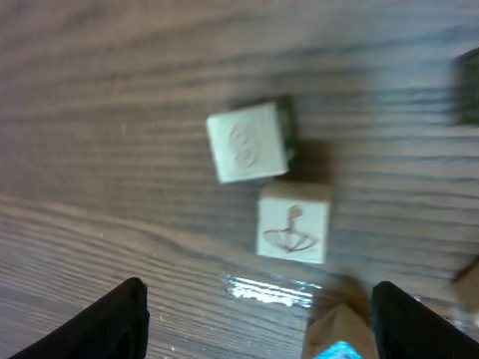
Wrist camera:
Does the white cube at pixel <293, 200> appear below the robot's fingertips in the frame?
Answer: Nope.
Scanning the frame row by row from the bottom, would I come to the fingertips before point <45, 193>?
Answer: Yep.
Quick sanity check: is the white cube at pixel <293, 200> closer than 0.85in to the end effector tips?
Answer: Nope.
